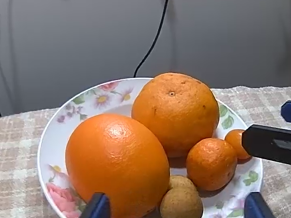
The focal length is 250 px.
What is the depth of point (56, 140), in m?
0.183
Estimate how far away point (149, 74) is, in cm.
44.6
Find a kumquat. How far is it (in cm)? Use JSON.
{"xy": [235, 142], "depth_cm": 19.0}
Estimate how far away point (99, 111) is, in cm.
22.5
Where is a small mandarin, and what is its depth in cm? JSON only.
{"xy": [211, 162], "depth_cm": 17.0}
